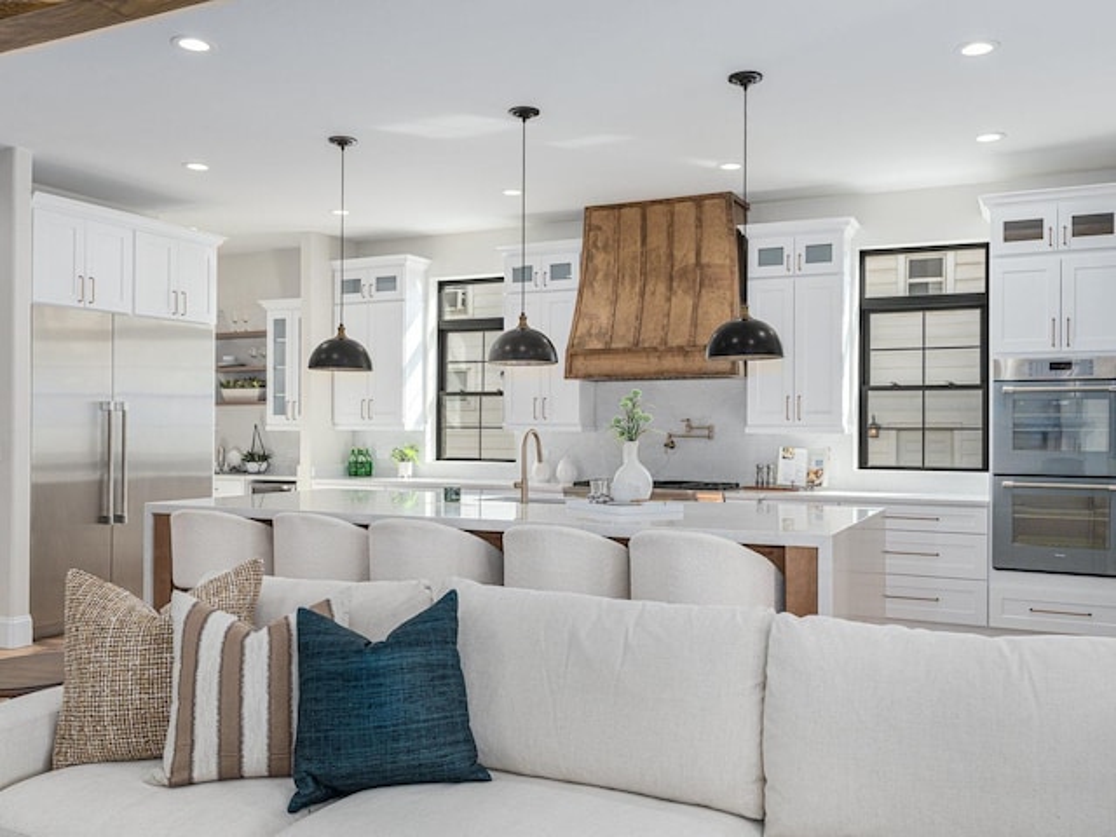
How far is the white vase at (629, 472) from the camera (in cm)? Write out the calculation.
Edges: (631, 440), (631, 503)
True span ~ 26.4 cm
Span in pixels = 503 - 440 = 63 px
Focal length ~ 1010 px
Distance from the camera = focal length * true span / span in pixels = 1010 * 26.4 / 63 = 423.2 cm
